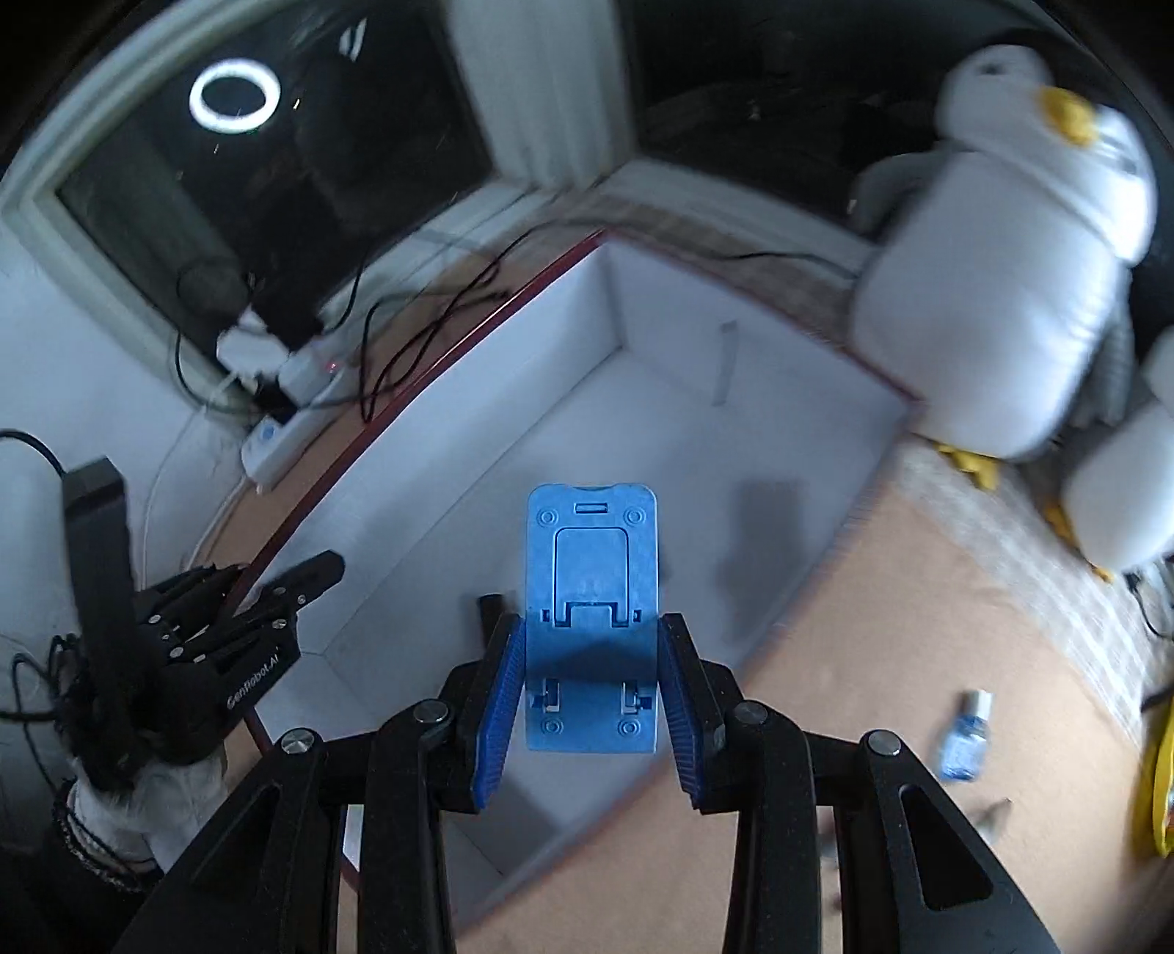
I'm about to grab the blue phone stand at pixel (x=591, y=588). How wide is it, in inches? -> 1.4 inches
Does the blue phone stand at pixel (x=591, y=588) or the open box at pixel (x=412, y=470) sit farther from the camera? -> the open box
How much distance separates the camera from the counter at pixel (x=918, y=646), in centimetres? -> 20.9 centimetres
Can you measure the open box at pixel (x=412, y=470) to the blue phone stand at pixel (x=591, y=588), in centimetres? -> 15.1 centimetres
